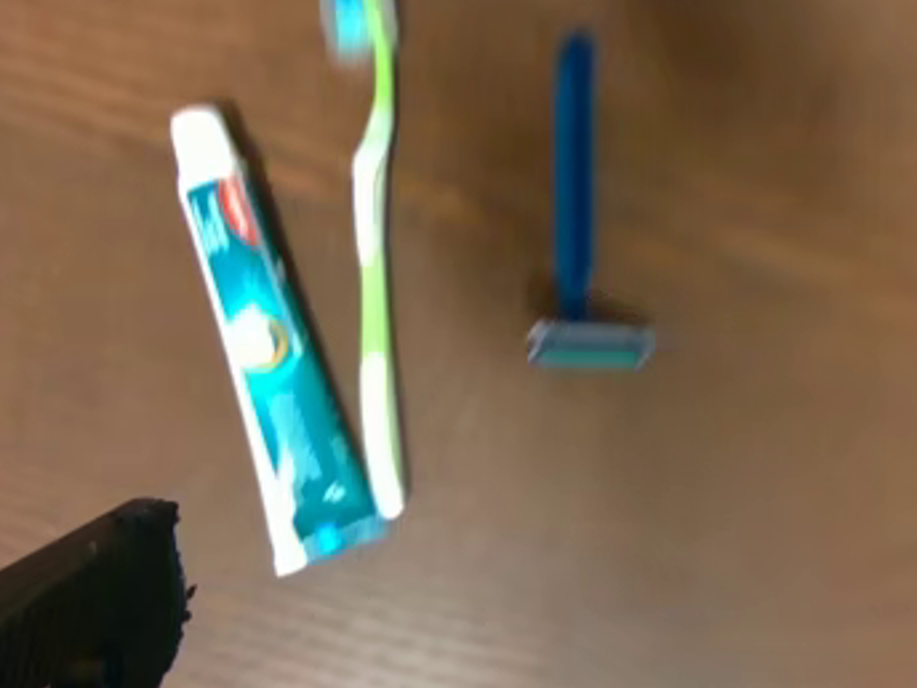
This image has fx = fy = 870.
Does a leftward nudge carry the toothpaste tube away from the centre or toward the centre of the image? Away from the centre
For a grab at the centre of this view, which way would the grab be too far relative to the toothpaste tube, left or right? Right
